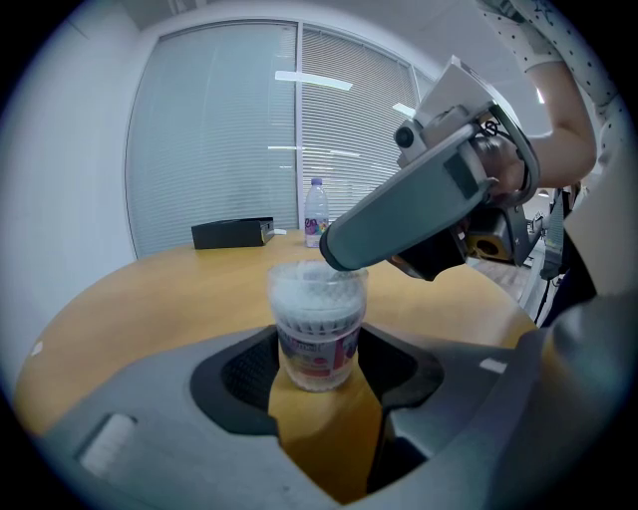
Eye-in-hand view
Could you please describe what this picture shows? A fisheye view from a gripper shows a clear plastic container between its jaws at a wooden table, with another gripper-like device held by a person's arm reaching over it, and a bottle and a black box near windows with blinds behind.
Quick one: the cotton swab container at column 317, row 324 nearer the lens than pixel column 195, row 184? yes
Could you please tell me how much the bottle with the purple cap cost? I'm sorry, but the photo doesn't show what the bottle cost.
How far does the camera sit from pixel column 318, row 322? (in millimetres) 62 millimetres, roughly.
